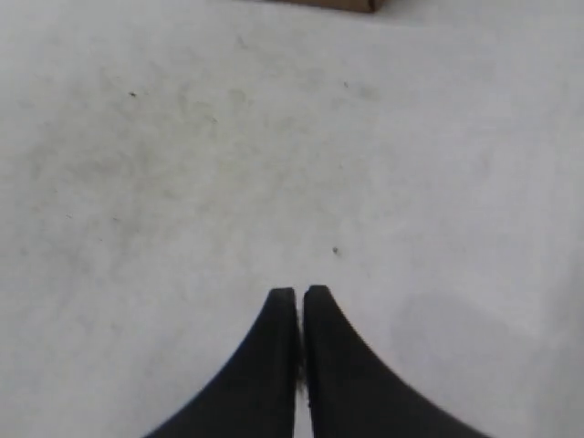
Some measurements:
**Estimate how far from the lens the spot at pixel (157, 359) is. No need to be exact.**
20 cm.

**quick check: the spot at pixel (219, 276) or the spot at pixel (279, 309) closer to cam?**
The spot at pixel (279, 309).

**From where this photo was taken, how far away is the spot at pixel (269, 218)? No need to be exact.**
21 cm.

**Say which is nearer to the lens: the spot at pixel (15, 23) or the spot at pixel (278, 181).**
The spot at pixel (278, 181).

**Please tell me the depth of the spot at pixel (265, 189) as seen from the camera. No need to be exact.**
22 cm.

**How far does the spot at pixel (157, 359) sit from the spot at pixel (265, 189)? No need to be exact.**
9 cm.

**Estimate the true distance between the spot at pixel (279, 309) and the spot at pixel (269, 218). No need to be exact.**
10 cm.

